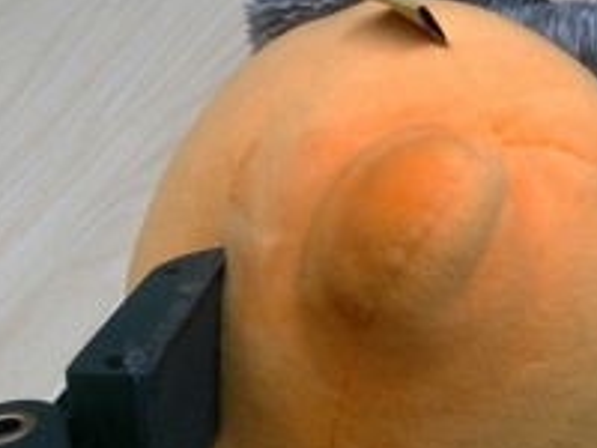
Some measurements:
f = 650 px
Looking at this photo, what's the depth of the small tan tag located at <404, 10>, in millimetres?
96 mm

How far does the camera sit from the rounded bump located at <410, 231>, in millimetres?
73 mm

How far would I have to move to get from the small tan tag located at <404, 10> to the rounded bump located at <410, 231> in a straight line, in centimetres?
4.0 cm

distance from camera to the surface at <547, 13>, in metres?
0.168 m

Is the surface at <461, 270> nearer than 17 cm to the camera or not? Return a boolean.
true

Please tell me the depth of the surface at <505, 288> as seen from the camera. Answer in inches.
3.0 in

